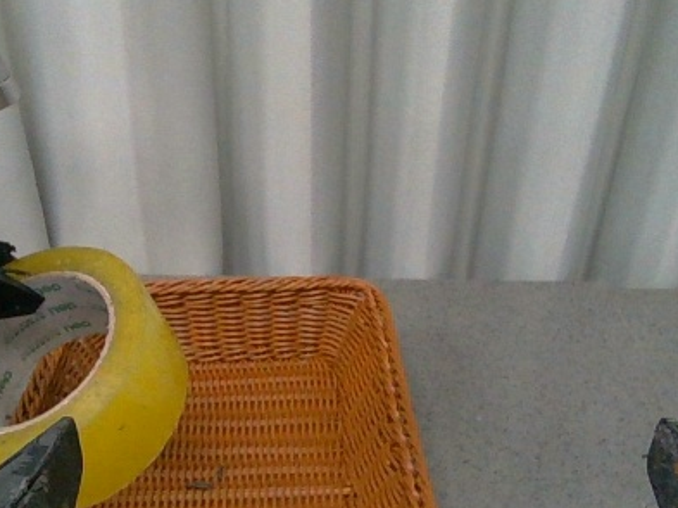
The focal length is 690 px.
* **the tape at (114, 386) L/R:** left
* **depth reading for the tape at (114, 386) (centimetres):** 27.1
